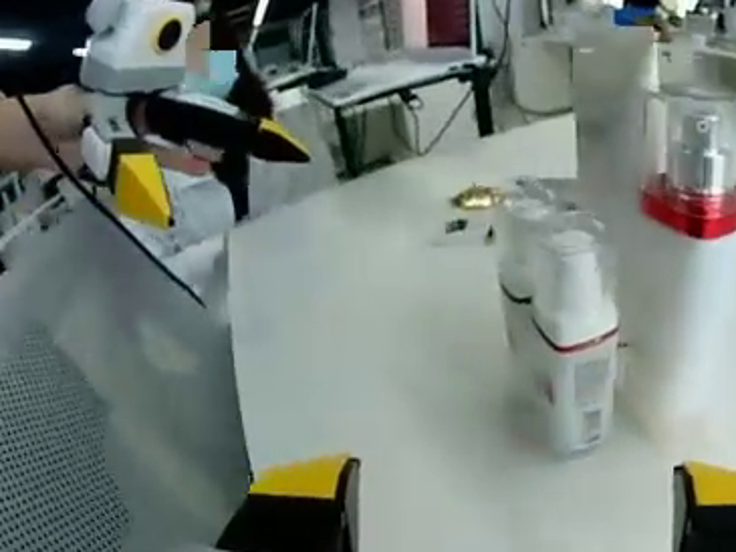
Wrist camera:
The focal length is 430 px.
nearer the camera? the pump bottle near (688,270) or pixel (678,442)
the pump bottle near (688,270)
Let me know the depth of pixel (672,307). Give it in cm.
12.9cm
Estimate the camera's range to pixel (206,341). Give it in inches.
14.5in
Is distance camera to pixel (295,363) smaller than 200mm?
no
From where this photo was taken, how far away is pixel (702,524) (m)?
0.057m
